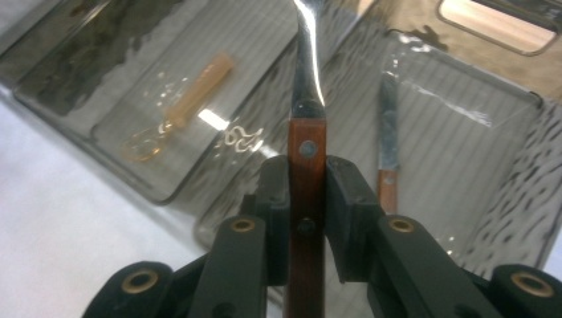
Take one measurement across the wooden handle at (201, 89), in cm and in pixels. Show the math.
Real size ≈ 8.3 cm
Edge pixels: (171, 123), (230, 57)
Apparent size = sqrt((230 - 171)^2 + (123 - 57)^2) = 89 px
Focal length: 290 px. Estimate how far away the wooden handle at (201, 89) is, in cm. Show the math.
Distance from the camera = focal length * real size / apparent size = 290 * 8.3 / 89 = 27.0 cm
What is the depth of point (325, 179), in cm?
8.7
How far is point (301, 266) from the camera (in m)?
0.087
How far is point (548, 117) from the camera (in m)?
0.224
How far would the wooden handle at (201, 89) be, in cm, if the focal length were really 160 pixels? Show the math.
Distance from the camera = focal length * real size / apparent size = 160 * 8.3 / 89 = 14.9 cm
